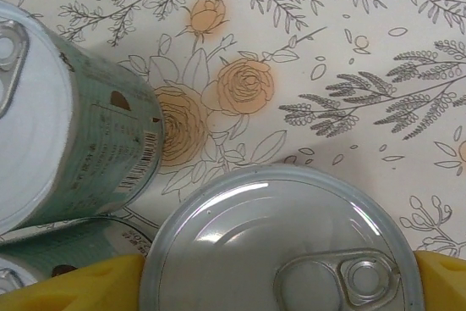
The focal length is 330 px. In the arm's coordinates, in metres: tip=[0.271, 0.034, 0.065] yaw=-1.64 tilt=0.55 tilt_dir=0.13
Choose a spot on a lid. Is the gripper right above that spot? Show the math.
Lid: at (276, 255)
Spot straight below the gripper: (277, 270)
Offset right in the image ≈ 0.002 m
Offset up in the image ≈ 0.006 m
Image right, in the arm's axes = (cos(yaw), sin(yaw)) = (cos(-1.64), sin(-1.64)) = (-0.069, -0.998)
Image up, in the arm's axes = (-sin(yaw), cos(yaw)) = (0.998, -0.069)
Move = offset right * image right + offset up * image up = 0.002 * (-0.069, -0.998) + 0.006 * (0.998, -0.069) = (0.006, -0.002) m
New position = tip + move = (0.271, 0.034) + (0.006, -0.002) = (0.277, 0.032) m
Distance to move = sqrt(0.006^2 + (-0.002)^2) = 0.006 m
Lined up (within 0.02 m)? 0.006 < 0.02, so yes
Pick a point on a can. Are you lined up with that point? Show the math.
Can: at (81, 121)
Spot straight below the gripper: (277, 270)
Offset right in the image ≈ -0.057 m
Offset up in the image ≈ 0.044 m
Image right, in the arm's axes = (cos(yaw), sin(yaw)) = (cos(-1.64), sin(-1.64)) = (-0.069, -0.998)
Image up, in the arm's axes = (-sin(yaw), cos(yaw)) = (0.998, -0.069)
Move = offset right * image right + offset up * image up = -0.057 * (-0.069, -0.998) + 0.044 * (0.998, -0.069) = (0.048, 0.054) m
New position = tip + move = (0.271, 0.034) + (0.048, 0.054) = (0.319, 0.088) m
Distance to move = sqrt(0.048^2 + 0.054^2) = 0.072 m
Lined up (within 0.02 m)? 0.072 >= 0.02, so no
